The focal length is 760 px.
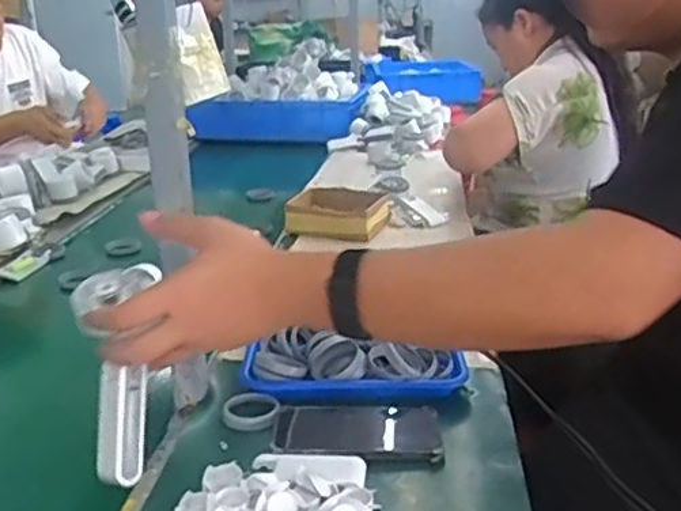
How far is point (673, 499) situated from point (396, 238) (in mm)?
759

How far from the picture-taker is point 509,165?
1.50 metres

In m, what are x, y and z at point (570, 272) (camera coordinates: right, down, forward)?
(0.153, 0.011, 0.503)

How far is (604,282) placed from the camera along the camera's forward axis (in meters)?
0.51

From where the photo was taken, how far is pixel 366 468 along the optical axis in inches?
27.25

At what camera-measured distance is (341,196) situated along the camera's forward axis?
145.4 centimetres

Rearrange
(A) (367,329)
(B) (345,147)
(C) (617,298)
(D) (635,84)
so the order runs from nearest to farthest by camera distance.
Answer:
(C) (617,298) < (A) (367,329) < (D) (635,84) < (B) (345,147)

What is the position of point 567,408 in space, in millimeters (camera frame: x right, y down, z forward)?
(218, 147, 724)

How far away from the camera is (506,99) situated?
1425 mm

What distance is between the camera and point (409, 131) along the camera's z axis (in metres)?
2.00

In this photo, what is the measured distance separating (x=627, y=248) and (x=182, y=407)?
484mm

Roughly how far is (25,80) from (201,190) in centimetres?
56.8

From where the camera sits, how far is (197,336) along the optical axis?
2.004 ft

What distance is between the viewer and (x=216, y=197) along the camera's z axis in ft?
7.74

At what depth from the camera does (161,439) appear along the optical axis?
2.477 feet

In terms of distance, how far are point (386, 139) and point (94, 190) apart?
0.75m

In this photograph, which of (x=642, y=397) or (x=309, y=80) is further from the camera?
(x=309, y=80)

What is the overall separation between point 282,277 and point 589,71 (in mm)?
1085

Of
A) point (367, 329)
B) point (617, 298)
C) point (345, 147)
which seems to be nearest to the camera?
point (617, 298)

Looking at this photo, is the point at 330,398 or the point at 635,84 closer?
the point at 330,398

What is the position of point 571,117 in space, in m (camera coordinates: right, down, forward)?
(0.442, -0.264, 1.442)

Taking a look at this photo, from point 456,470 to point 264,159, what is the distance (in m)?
1.66

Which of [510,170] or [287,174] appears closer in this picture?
[510,170]
